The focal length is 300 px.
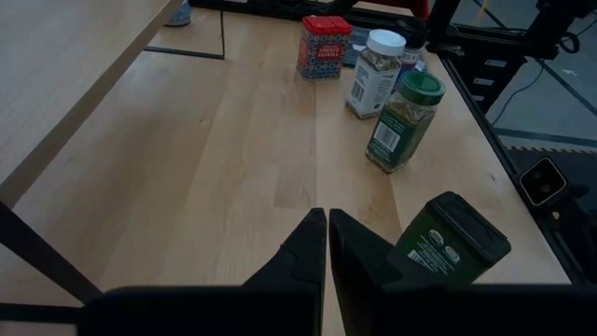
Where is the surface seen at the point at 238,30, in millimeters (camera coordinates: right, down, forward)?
(-116, -260, 557)

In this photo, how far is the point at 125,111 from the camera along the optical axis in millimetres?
367

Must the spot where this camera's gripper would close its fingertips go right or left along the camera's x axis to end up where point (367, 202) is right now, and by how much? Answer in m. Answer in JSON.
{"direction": "right", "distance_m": 0.061}

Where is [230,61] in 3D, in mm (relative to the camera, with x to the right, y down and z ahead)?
(-112, -175, 481)

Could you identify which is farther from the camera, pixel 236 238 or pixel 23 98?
pixel 236 238

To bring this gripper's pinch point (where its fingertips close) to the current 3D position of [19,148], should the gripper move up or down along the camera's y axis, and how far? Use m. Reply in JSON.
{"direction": "up", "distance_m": 0.028}

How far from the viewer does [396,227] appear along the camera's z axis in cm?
30.4

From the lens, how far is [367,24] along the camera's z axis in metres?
0.62

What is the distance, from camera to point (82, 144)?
0.32 m

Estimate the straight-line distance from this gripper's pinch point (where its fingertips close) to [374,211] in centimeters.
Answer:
21.7

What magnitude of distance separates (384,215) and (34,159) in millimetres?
278

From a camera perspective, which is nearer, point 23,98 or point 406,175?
point 23,98

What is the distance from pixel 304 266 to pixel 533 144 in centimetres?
228.4

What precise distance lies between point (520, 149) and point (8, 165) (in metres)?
2.19

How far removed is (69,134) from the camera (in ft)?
0.49

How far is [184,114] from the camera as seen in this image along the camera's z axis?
1.245 ft

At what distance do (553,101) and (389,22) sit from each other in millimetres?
2335

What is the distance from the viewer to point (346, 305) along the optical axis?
0.08m

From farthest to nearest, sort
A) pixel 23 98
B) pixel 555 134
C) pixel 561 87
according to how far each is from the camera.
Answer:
pixel 561 87
pixel 555 134
pixel 23 98

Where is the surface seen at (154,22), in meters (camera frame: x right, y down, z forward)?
(-0.112, -0.113, 0.228)

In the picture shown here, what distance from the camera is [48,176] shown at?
0.953 feet

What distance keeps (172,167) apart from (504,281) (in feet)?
1.13

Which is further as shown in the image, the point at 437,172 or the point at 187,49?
the point at 187,49

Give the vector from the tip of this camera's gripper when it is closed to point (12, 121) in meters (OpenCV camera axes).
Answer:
(-0.143, -0.042, 0.028)

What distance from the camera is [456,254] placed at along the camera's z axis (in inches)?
8.46

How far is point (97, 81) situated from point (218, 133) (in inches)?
7.75

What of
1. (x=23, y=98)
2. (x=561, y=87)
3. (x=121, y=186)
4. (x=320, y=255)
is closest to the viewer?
(x=320, y=255)
